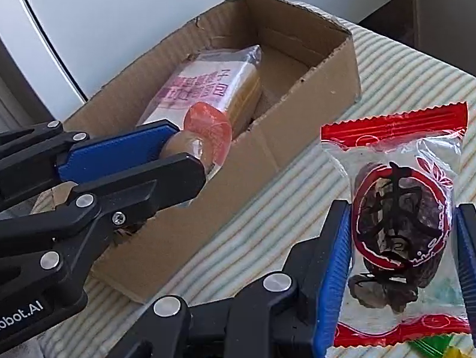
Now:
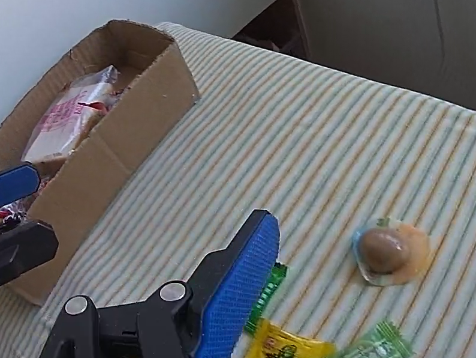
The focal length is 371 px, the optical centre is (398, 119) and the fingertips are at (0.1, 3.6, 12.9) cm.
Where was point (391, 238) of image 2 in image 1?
out of view
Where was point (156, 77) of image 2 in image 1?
[329, 72]
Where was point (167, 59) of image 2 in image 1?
[343, 54]
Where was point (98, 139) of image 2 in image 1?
[258, 131]
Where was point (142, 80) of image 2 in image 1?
[317, 74]
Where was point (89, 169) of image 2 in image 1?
[240, 162]
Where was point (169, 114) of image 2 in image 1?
[331, 111]
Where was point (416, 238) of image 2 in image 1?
out of view
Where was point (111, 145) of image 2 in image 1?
[268, 139]
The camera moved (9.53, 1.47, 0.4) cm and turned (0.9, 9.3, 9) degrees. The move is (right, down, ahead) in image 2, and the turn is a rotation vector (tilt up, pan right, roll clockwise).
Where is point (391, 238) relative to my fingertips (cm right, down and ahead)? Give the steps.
Same point in image 1: out of view, so can't triangulate
Depth ≈ 19.6 cm
Right of the camera ≈ -0.4 cm
Down from the camera ≈ 6.5 cm
From the fingertips = (right, down, depth) - fingertips = (-0.4, 6.5, 19.6) - (0.1, 3.6, 12.9) = (-0.5, 2.9, 6.7) cm
Is that point where the fingertips would close? no
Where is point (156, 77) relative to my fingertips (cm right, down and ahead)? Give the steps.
Same point in image 1: (329, 72)
Lens distortion: too large to triangulate
Depth ≈ 24.3 cm
Right of the camera ≈ -18.9 cm
Down from the camera ≈ -3.2 cm
From the fingertips = (right, down, depth) - fingertips = (-18.9, -3.2, 24.3) - (0.1, 3.6, 12.9) = (-19.0, -6.8, 11.4) cm
Is that point where the fingertips would close? no
